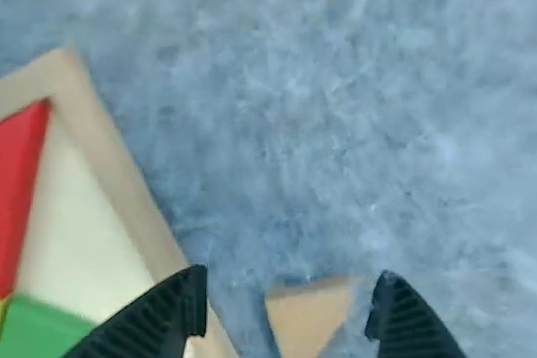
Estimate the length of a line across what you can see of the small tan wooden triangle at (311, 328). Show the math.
Actual span ≈ 2.5 cm
Edge pixels: (274, 338), (346, 320)
Span in the image = √((346 − 274)² + (338 − 320)²) = 74 px
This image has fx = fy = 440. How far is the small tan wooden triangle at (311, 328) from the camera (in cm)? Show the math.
Depth = focal length × actual span / span in the image = 440 × 2.5 / 74 = 14.9 cm
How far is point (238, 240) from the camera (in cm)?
14.6
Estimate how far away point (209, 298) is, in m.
0.15
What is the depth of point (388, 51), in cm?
12.3
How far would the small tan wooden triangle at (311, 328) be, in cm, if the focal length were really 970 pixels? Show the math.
Depth = focal length × actual span / span in the image = 970 × 2.5 / 74 = 32.8 cm
